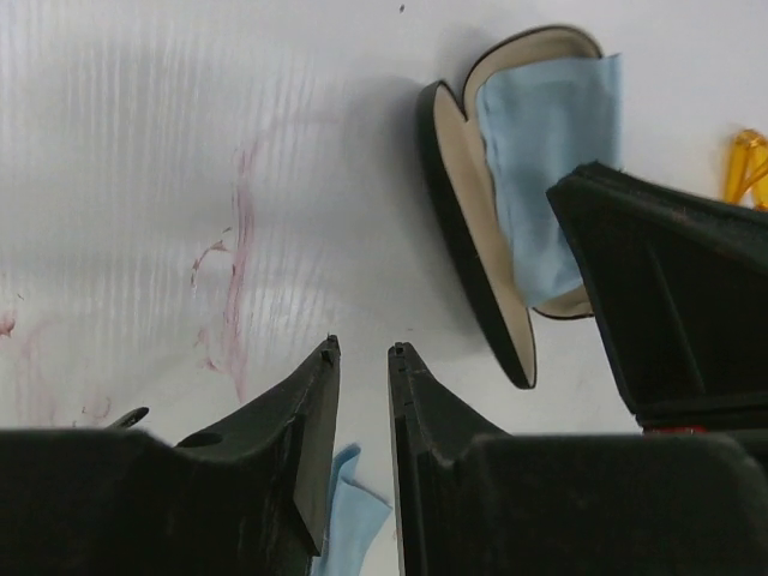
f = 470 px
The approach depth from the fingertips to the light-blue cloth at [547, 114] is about 0.123 m.
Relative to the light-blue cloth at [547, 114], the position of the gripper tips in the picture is lower.
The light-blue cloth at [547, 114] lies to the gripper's right.
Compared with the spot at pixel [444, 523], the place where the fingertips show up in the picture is higher.
